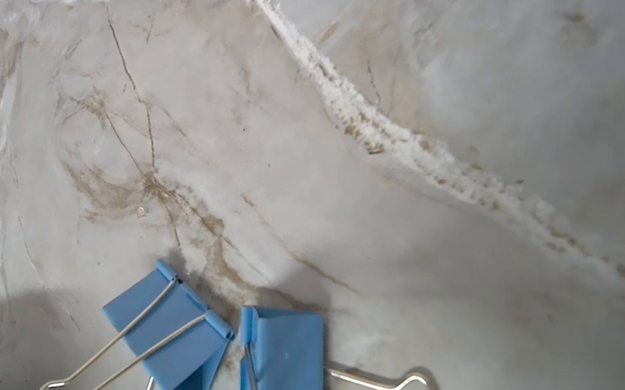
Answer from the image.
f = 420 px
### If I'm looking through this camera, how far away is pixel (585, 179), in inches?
4.5

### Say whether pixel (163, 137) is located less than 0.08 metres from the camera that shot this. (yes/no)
No.

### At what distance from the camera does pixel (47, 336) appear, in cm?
23.0

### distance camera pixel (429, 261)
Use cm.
12.9

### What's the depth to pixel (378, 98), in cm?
14.4

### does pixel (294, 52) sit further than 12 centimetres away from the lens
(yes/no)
Yes.

